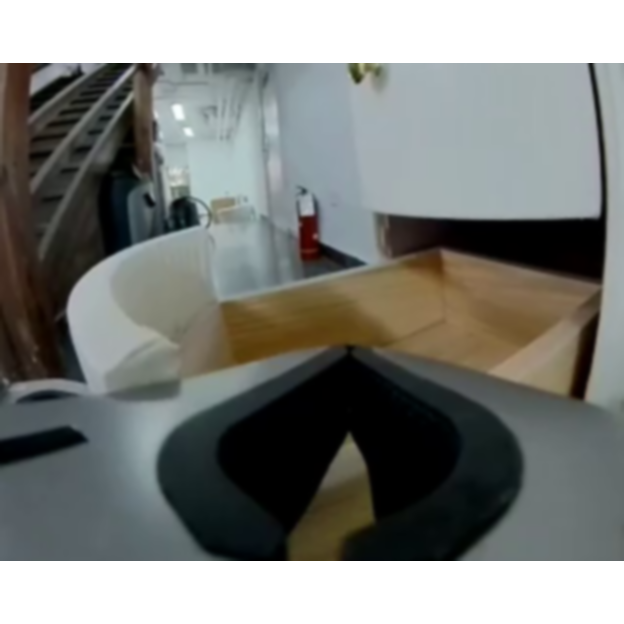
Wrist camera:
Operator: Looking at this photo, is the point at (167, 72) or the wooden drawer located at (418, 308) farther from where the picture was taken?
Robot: point at (167, 72)
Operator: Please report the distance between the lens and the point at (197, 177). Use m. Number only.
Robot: 3.59
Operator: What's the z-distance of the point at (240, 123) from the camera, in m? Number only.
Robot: 3.37
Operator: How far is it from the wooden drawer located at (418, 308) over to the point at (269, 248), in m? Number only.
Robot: 2.07
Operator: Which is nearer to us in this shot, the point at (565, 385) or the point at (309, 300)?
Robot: point at (565, 385)
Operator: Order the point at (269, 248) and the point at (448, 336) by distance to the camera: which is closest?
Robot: point at (448, 336)
